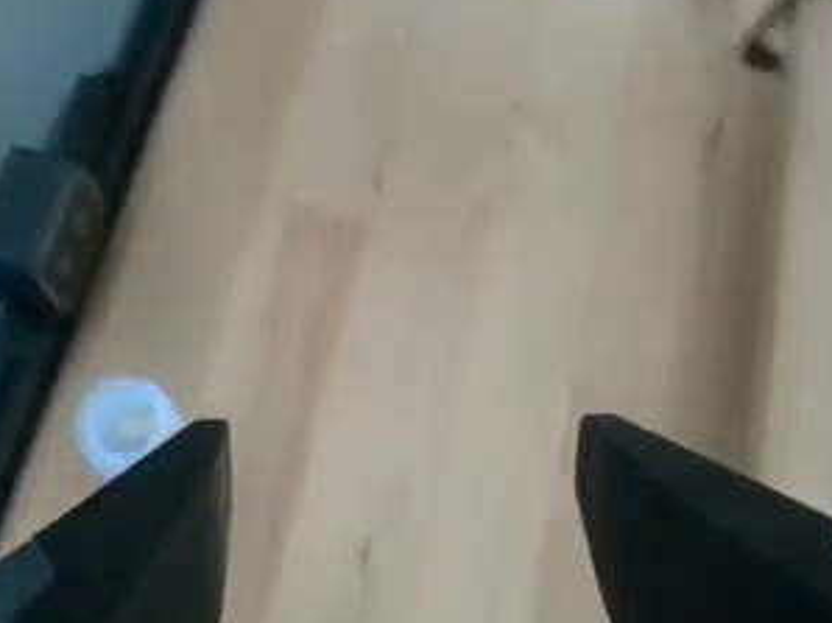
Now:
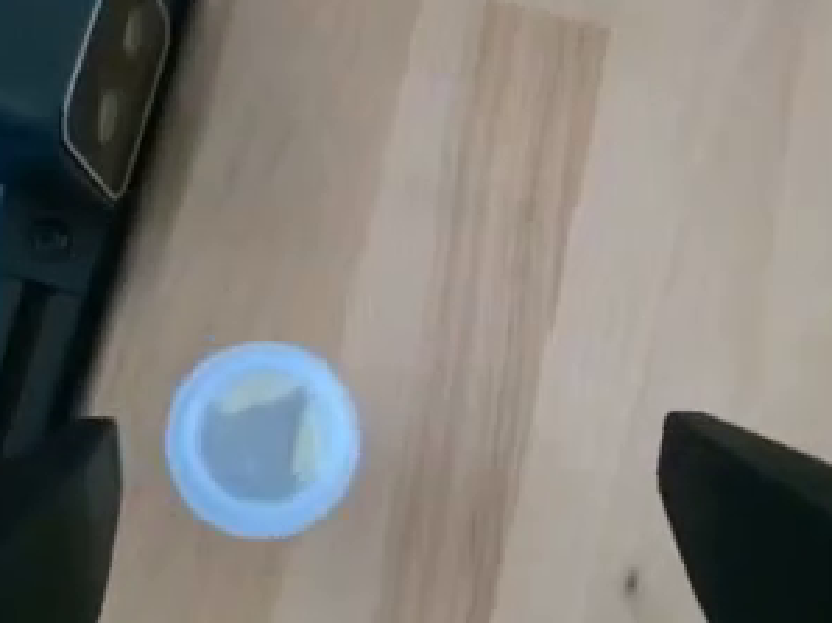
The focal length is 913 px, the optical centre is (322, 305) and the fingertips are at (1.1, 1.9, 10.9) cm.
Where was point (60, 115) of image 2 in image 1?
[36, 265]
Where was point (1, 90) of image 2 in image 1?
[8, 250]
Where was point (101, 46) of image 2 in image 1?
[65, 228]
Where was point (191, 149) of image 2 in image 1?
[112, 289]
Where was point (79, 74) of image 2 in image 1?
[51, 243]
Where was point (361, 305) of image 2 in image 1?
[211, 378]
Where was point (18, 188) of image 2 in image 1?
[11, 305]
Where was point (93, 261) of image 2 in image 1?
[50, 348]
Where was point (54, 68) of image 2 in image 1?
[35, 239]
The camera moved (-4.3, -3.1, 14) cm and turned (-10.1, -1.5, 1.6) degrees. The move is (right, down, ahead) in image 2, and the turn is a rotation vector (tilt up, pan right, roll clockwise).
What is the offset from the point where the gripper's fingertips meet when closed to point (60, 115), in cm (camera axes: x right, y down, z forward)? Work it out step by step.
In image 1: (36, 265)
Lens distortion: small
Without the rotation = (36, 265) rotated by (10.1, 1.5, -1.6) degrees = (53, 110)
Shift in x = 53 - 60 = -7 px, too small to triangulate
Depth ~ 15.4 cm
Right of the camera = (x - centre x) * depth / focal length = (60 - 322) * 15.4 / 913 = -4.4 cm
Down from the camera = (y - centre y) * depth / focal length = (115 - 305) * 15.4 / 913 = -3.2 cm
Offset = (right, down, depth) - fingertips = (-4.4, -3.2, 15.4) - (1.1, 1.9, 10.9) = (-5.5, -5.1, 4.5) cm
Would the fingertips close on that exact spot? no
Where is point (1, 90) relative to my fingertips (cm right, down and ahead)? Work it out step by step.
In image 1: (8, 250)
Lens distortion: small, but the shift is too small to rely on once the turn is undone
Depth ~ 15.3 cm
Right of the camera = (x - centre x) * depth / focal length = (1 - 322) * 15.3 / 913 = -5.4 cm
Down from the camera = (y - centre y) * depth / focal length = (90 - 305) * 15.3 / 913 = -3.6 cm
Offset = (right, down, depth) - fingertips = (-5.4, -3.6, 15.3) - (1.1, 1.9, 10.9) = (-6.5, -5.5, 4.4) cm
Would the fingertips close on that exact spot? no
